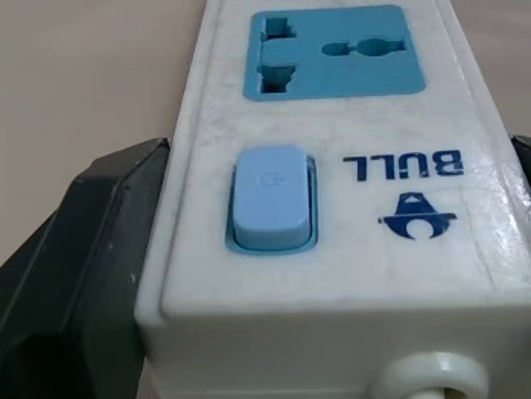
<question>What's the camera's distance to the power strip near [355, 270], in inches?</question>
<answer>3.0 inches</answer>
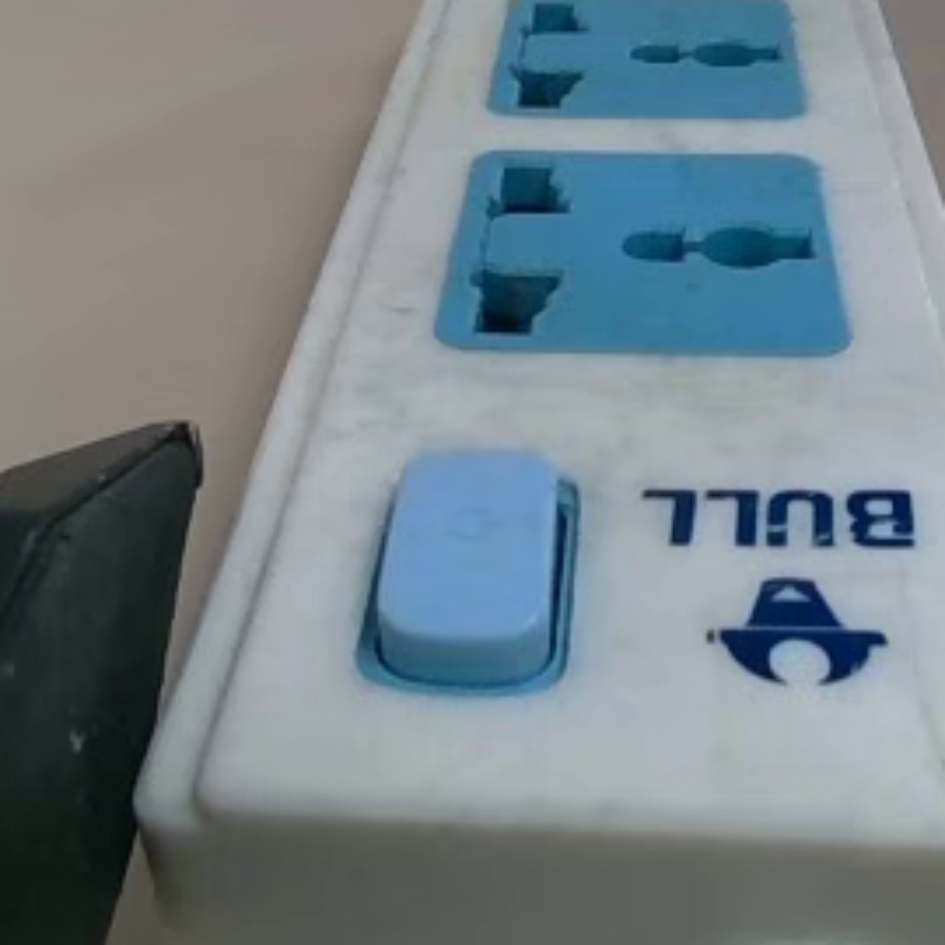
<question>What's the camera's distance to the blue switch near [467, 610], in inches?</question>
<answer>3.2 inches</answer>
